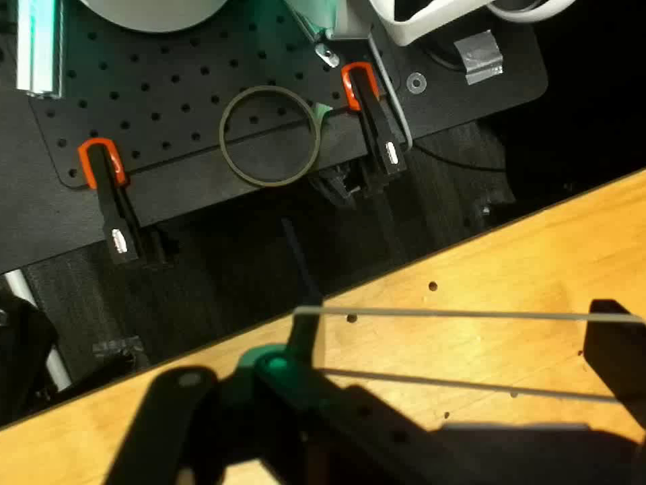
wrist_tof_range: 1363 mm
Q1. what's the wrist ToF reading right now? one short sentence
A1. The wrist ToF reads 1363 mm.

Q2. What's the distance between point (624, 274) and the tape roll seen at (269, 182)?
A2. approx 14.2 inches

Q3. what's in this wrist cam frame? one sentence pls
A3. A top-down view of a dark perforated board with clamps on its edge and a thin ring lying on it, next to a light wooden surface, with the dark gripper at the bottom.

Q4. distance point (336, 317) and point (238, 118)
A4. They're about 7.7 inches apart.

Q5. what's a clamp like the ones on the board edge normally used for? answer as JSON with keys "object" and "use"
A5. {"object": "clamp", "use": "holding things firmly in place"}

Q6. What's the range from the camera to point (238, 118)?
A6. Approximately 17.4 inches.

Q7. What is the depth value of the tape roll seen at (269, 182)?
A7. Its depth is about 17.6 inches.

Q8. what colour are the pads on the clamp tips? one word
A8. Orange

